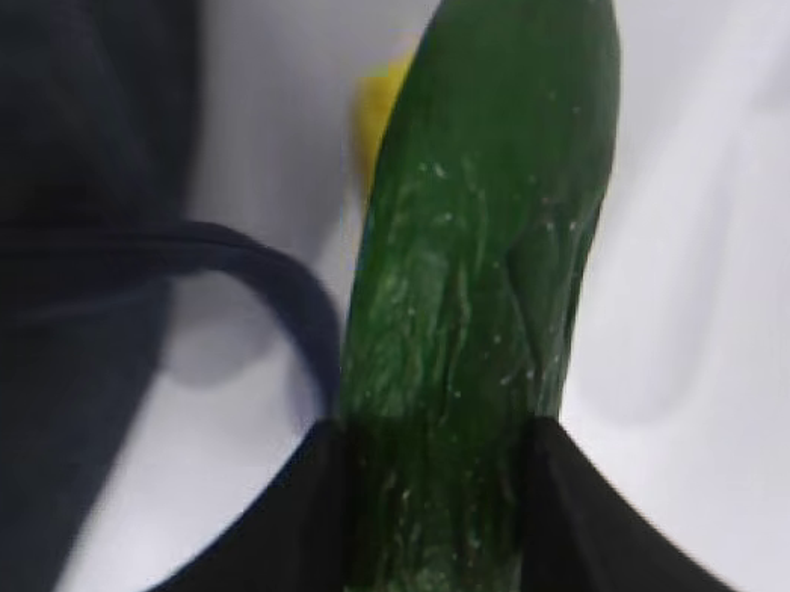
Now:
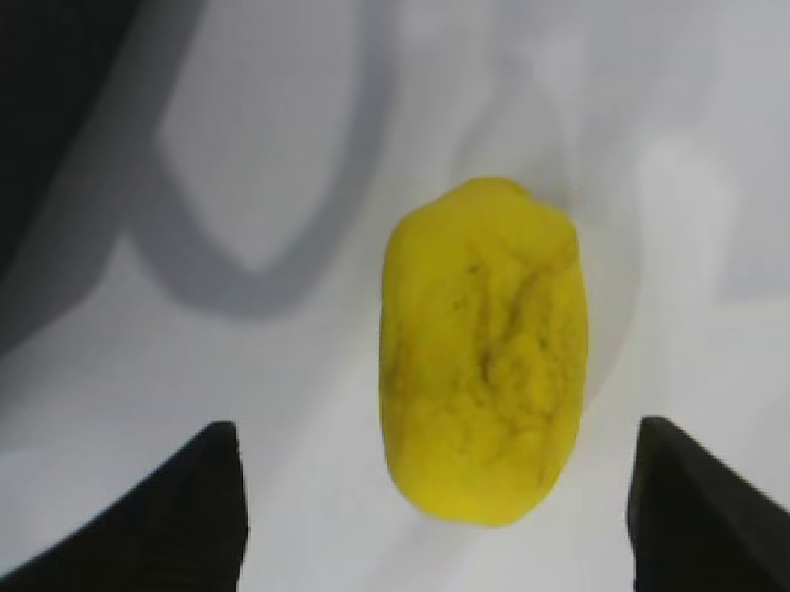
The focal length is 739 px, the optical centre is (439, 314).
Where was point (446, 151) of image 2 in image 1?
[408, 54]
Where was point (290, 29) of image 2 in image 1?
out of view
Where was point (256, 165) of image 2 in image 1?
[269, 89]
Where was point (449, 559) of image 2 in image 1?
hidden
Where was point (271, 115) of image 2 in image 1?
[276, 48]
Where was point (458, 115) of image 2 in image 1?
[414, 24]
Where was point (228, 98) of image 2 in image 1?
[244, 40]
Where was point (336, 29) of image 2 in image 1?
out of view
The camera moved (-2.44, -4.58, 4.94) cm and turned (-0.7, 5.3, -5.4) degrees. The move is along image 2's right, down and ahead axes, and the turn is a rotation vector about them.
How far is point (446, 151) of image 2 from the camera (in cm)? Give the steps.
Match in image 1: (408, 54)
Lens distortion: small
With the camera's turn undone = (408, 54) rotated by (0.7, -5.3, 5.4) degrees = (364, 37)
Shift in y = 37 − 151 = -114 px
Pixels from centre = 37 − 314 = -277 px
Depth = (focal length × move down − pixels from centre × move ahead) ÷ shift = (739 × (-4.58) − (-277) × 4.94) ÷ (-114) = (-3384.62 − (-1368.38)) ÷ (-114) = -2016.24 ÷ (-114) = 17.7 cm
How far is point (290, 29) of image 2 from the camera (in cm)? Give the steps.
Match in image 1: out of view, so can't triangulate
Estimated depth ≈ 18.4 cm
